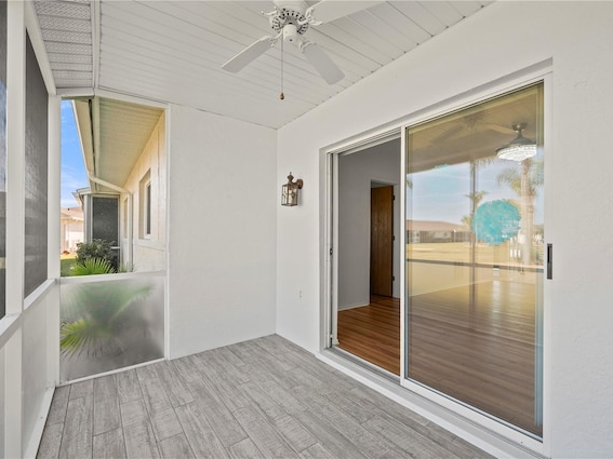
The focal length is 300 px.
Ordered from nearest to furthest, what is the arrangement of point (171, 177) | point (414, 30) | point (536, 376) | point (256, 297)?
point (536, 376) → point (414, 30) → point (171, 177) → point (256, 297)

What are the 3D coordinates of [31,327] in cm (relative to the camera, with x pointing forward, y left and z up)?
(204, 182, -65)

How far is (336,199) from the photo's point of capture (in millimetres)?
3318

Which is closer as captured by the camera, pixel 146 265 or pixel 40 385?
pixel 40 385

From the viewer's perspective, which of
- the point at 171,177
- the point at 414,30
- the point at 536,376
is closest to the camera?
the point at 536,376

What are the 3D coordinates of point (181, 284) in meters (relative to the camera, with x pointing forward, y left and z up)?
(3.19, 1.31, -0.58)

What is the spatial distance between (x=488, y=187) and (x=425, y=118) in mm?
723

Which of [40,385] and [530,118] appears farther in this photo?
[40,385]

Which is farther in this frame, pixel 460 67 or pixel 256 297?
pixel 256 297

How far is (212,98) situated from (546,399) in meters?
3.43

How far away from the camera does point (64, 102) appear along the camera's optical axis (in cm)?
273

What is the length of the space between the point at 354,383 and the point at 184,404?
4.47 ft

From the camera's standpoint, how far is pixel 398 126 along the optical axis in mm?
2459

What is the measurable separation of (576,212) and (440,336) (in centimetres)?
118

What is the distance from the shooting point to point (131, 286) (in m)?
3.03

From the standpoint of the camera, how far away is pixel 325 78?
79.5 inches

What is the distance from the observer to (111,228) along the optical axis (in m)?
2.96

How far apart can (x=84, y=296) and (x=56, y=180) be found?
1.05 m

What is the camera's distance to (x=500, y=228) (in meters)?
1.83

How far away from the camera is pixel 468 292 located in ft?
6.64

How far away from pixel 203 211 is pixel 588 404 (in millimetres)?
3289

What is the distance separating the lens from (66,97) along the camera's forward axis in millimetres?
2733

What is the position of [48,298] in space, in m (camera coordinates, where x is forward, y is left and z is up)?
(2.49, 2.09, -0.56)
